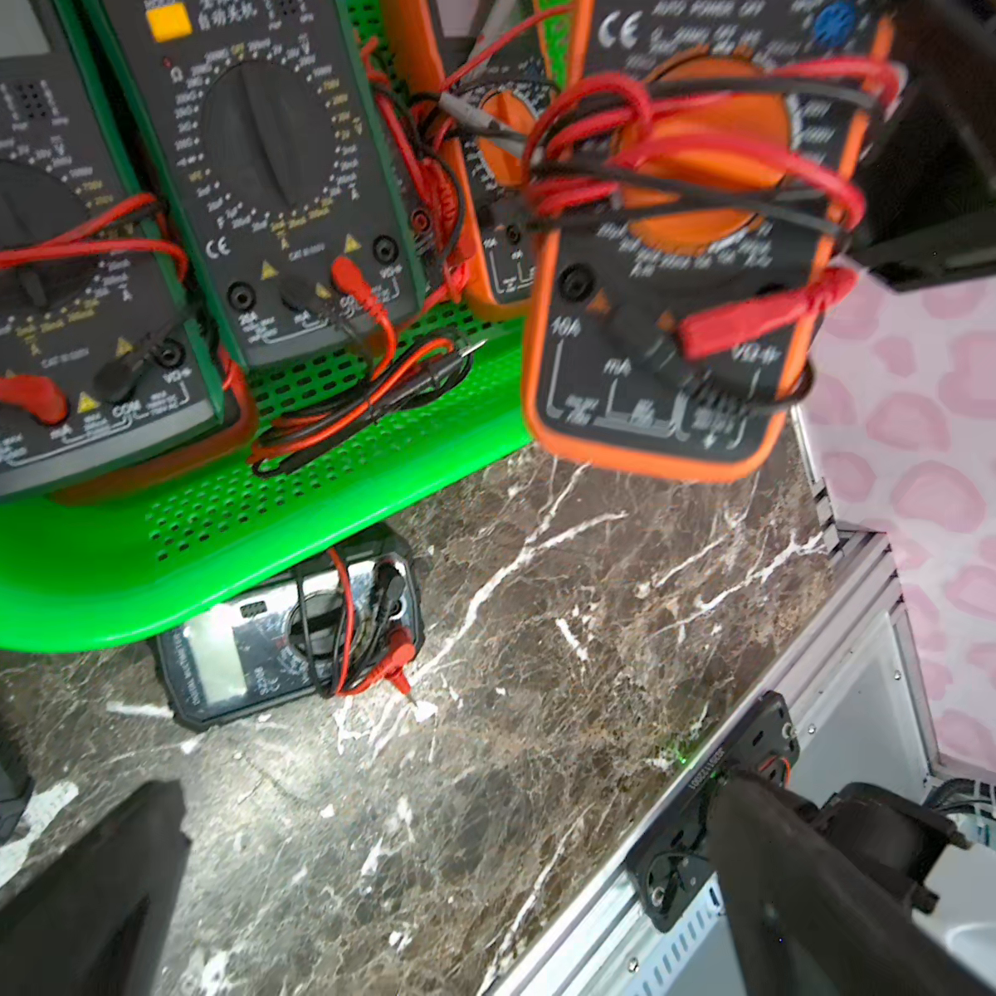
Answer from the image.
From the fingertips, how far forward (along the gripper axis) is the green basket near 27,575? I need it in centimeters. 7.9 centimeters.
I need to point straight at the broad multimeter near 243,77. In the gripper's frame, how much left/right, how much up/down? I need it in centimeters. Left 6.9 centimeters and up 12.1 centimeters.
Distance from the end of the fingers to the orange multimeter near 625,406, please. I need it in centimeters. 11.0 centimeters.
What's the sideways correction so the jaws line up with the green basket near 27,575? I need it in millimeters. Left 128 millimeters.
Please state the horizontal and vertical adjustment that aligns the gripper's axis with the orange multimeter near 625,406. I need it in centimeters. Right 5.0 centimeters and up 3.8 centimeters.
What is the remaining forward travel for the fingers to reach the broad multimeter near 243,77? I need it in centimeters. 16.4 centimeters.
